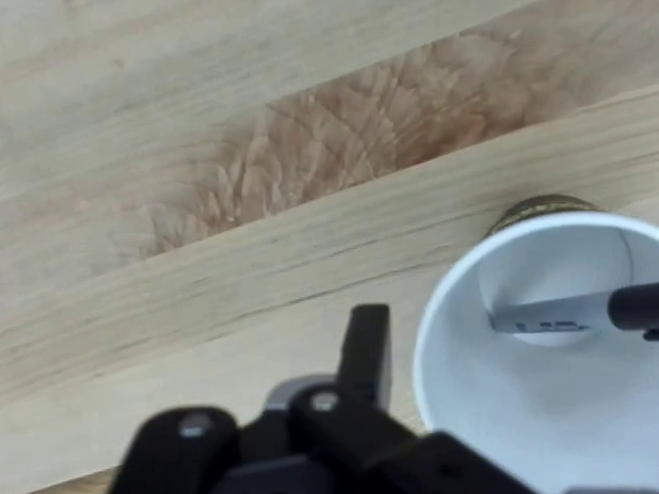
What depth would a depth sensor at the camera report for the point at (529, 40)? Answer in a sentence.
Its depth is about 27.3 cm.
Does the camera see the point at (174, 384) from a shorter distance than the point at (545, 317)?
No.
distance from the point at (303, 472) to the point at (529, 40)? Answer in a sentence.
That's roughly 21.2 cm.
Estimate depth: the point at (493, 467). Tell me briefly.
About 9.0 cm.
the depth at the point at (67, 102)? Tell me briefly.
32.1 cm from the camera.
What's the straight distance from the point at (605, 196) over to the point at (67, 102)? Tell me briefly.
roughly 22.2 cm
